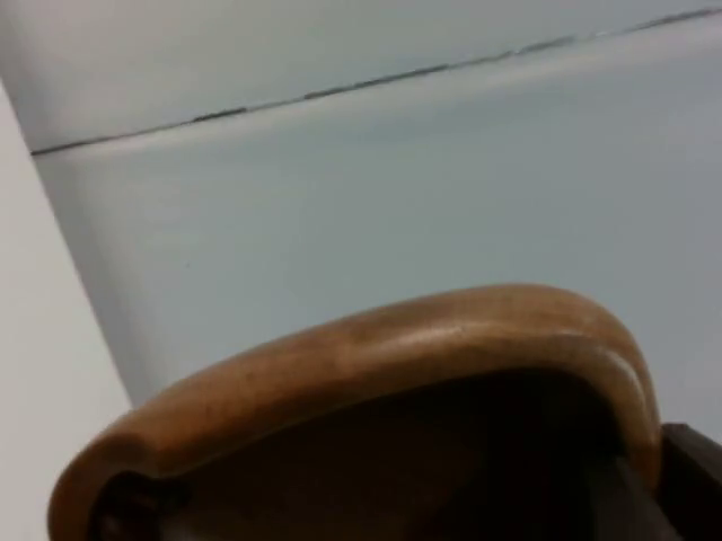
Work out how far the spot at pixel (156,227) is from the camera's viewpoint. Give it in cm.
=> 54.4 cm
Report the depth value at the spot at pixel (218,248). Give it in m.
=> 0.542 m
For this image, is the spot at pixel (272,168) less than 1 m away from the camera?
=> yes
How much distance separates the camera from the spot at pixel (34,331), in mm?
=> 487 mm
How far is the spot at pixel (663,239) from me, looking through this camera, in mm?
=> 506 mm
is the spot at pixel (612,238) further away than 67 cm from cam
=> no
